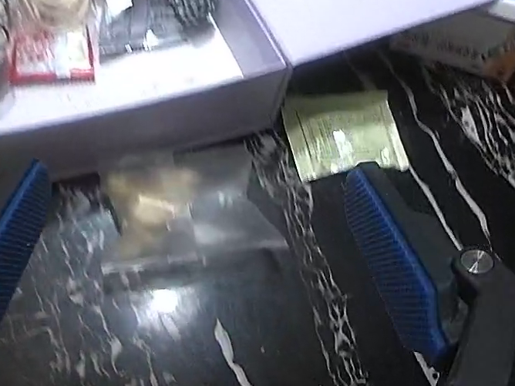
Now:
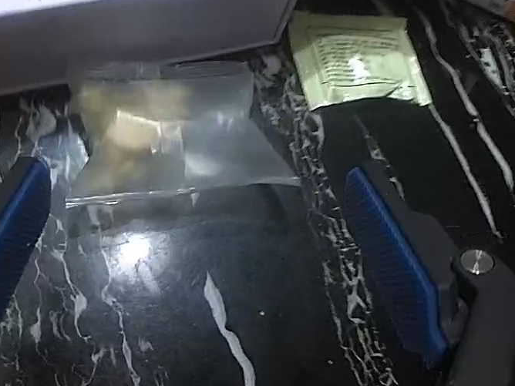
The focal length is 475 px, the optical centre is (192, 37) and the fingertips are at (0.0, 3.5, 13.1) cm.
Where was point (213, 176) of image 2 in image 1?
[219, 243]
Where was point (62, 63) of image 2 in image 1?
[91, 155]
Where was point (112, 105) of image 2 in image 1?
[135, 189]
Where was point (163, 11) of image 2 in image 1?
[172, 112]
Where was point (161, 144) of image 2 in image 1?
[174, 221]
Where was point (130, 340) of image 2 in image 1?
[157, 374]
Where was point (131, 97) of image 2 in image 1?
[150, 182]
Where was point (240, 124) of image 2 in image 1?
[239, 202]
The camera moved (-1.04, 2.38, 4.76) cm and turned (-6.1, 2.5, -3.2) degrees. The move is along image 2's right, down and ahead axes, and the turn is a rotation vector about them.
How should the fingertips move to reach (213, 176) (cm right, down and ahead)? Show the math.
Same point in image 1: (219, 243)
Lens distortion: noticeable, but triangulation still works here
With the camera's turn undone = (219, 243) rotated by (6.1, -2.5, 3.2) degrees = (188, 186)
Parallax in x = 188 − 213 = -25 px
Pixels from centre = 188 − 192 = -4 px
Depth = (focal length × move right − pixels from centre × move ahead) / parallax = (475 × (-1.04) − (-4) × 4.76) / (-25) = (-494 − (-19.04)) / (-25) = -474.96 / (-25) = 19.0 cm
Right of the camera ≈ 0.9 cm
Down from the camera ≈ 5.7 cm
From the fingertips = (right, down, depth) − fingertips = (0.9, 5.7, 19.0) − (0.0, 3.5, 13.1) = (0.9, 2.2, 5.9) cm
Between the fingers? no
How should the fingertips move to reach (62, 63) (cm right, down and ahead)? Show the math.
Same point in image 1: (91, 155)
Lens distortion: too large to triangulate
Estimated depth ≈ 21.6 cm
Right of the camera ≈ -6.1 cm
Down from the camera ≈ 1.2 cm
From the fingertips = (right, down, depth) − fingertips = (-6.1, 1.2, 21.6) − (0.0, 3.5, 13.1) = (-6.1, -2.3, 8.5) cm
Between the fingers? no
